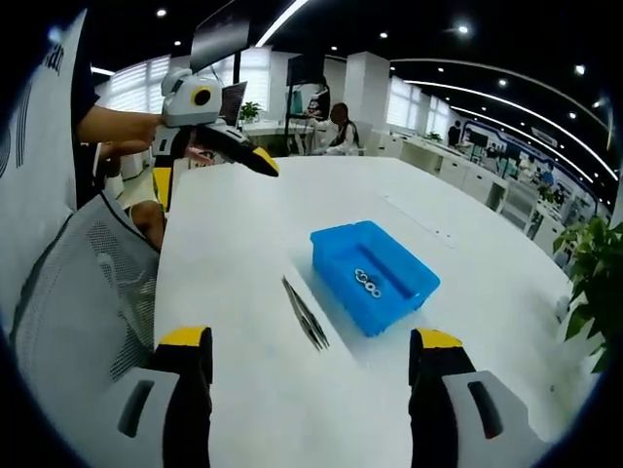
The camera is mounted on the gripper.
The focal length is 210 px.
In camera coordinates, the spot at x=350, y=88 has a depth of 349.1 cm.
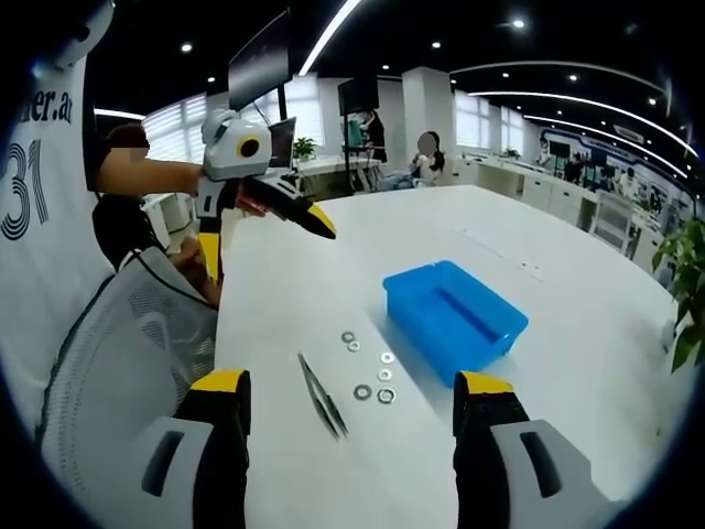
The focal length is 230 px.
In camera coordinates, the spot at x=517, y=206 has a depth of 80.2 cm.
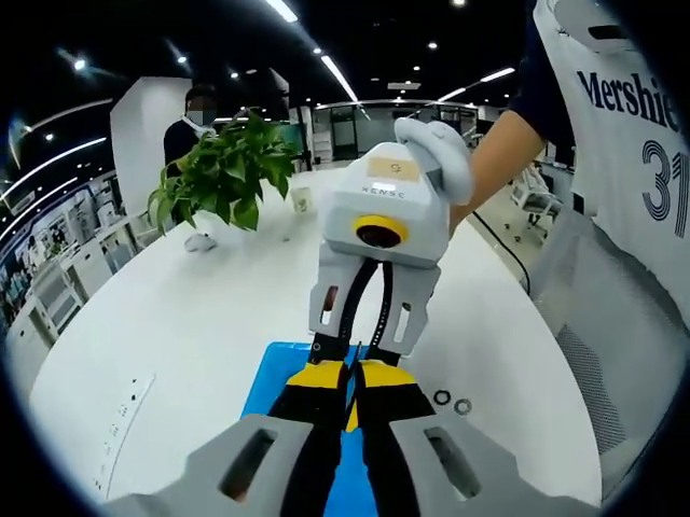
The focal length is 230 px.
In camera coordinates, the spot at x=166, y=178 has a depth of 38.4 cm.
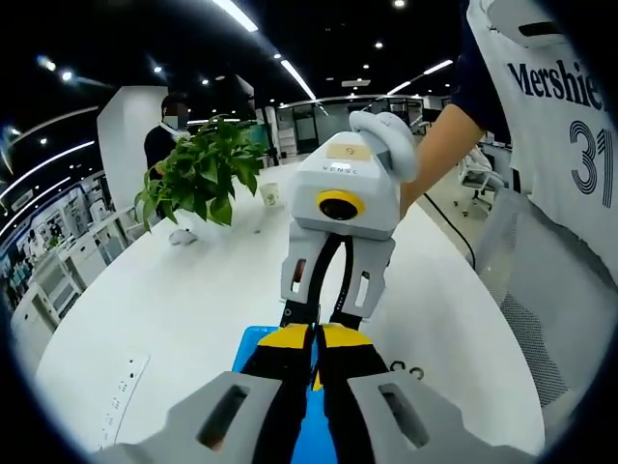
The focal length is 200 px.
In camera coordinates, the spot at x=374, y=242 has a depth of 15.1 cm.
